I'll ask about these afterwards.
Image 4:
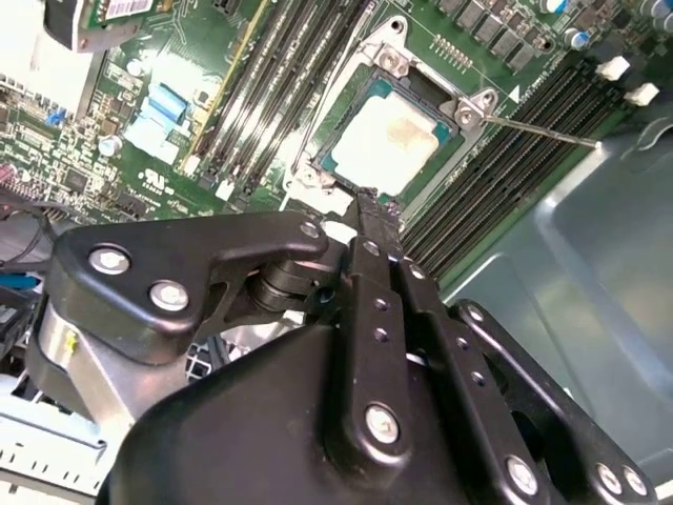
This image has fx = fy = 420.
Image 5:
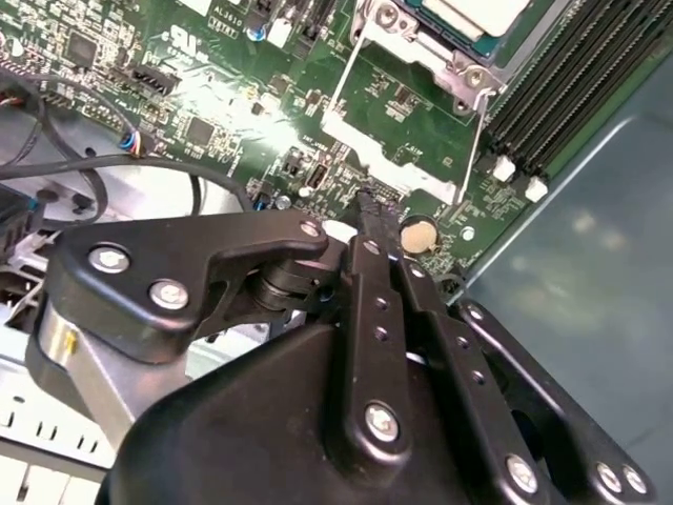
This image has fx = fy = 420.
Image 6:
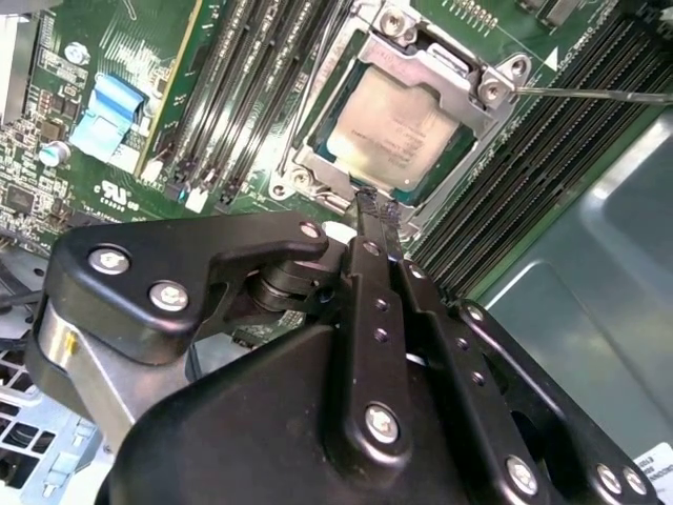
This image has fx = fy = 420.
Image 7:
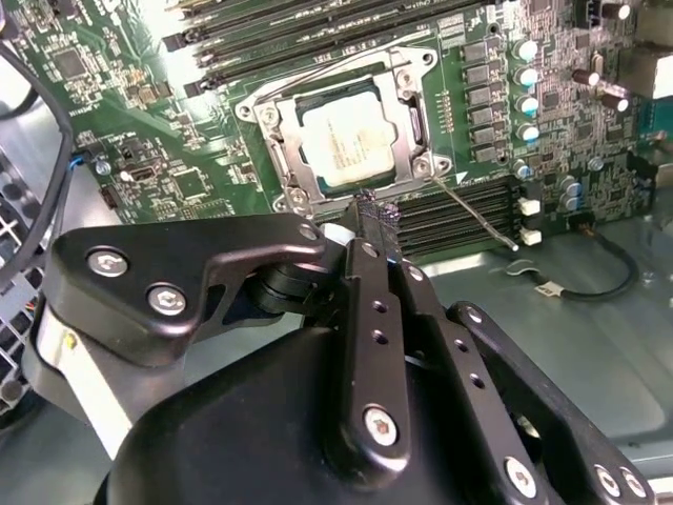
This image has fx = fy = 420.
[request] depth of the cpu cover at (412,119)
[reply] Roughly 20.9 cm from the viewpoint.
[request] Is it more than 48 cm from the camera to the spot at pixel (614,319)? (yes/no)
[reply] no
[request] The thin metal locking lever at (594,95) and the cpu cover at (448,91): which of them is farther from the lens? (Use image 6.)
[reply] The cpu cover, by depth.
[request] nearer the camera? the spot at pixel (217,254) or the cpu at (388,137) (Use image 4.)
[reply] Pretty sure it's the spot at pixel (217,254).
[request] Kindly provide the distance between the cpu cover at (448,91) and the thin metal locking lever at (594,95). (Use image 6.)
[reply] Looks like 4.9 cm.
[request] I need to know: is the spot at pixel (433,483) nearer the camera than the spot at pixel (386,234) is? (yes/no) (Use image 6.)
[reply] yes
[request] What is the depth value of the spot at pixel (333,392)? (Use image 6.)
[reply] 6.9 cm, roughly.
